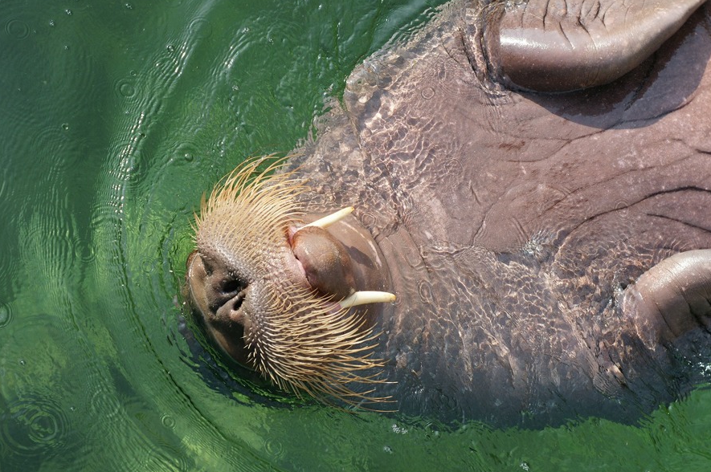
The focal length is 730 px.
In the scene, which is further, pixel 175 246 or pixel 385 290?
pixel 175 246

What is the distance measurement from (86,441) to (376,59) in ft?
11.7

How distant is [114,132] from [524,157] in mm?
3264

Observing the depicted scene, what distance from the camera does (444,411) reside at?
195 inches

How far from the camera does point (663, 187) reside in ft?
14.7

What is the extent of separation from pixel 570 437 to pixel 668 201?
2.01 meters

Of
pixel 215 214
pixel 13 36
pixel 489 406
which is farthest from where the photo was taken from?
pixel 13 36

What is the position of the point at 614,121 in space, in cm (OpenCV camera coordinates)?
(162, -72, 460)

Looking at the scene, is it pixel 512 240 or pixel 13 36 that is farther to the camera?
pixel 13 36

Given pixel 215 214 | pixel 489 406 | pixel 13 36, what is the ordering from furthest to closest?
pixel 13 36 → pixel 489 406 → pixel 215 214

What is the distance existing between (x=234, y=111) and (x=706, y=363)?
3940 mm

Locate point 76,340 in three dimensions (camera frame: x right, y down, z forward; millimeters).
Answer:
(-2107, 792, 5499)

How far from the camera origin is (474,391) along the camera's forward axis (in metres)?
4.75

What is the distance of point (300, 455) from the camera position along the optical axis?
5.46 meters

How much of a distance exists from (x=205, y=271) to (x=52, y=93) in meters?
2.66

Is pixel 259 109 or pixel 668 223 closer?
pixel 668 223

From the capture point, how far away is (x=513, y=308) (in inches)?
183

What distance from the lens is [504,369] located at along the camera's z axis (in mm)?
4670

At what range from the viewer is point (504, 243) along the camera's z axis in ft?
15.2

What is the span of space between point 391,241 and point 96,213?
250cm

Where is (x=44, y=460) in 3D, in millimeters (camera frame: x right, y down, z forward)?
(-2249, 1624, 5265)

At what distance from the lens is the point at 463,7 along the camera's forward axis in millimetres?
5406

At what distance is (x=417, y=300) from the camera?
4.68 metres
